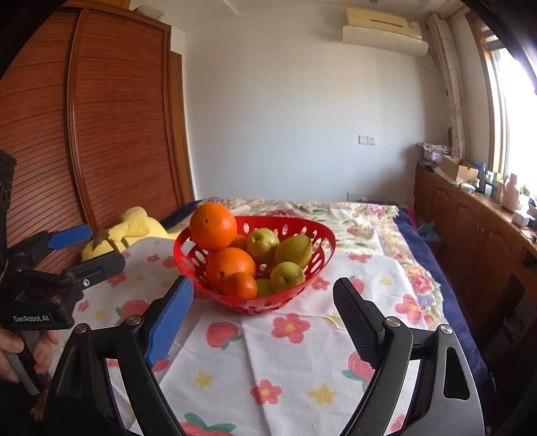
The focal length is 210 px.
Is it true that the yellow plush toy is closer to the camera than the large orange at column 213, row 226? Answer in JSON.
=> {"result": "no"}
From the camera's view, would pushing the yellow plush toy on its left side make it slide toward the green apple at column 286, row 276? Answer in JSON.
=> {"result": "yes"}
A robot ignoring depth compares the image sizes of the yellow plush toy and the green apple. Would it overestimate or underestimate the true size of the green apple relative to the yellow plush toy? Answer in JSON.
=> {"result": "overestimate"}
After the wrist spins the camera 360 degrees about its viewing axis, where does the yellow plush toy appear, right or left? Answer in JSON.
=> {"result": "left"}
